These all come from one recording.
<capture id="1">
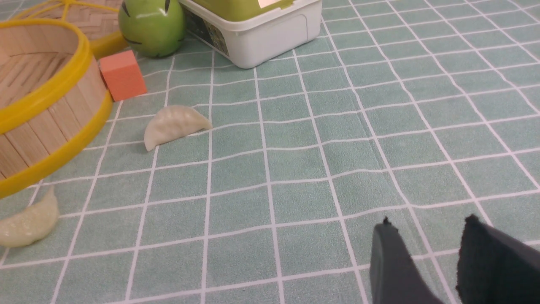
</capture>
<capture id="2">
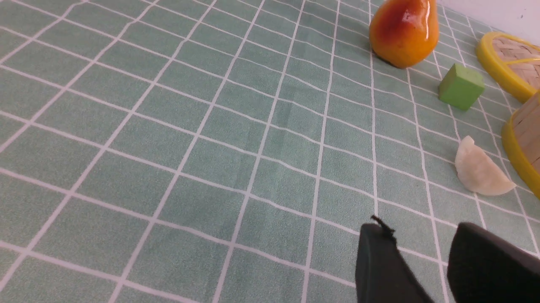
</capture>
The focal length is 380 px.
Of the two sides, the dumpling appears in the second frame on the right.
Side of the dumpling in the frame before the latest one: left.
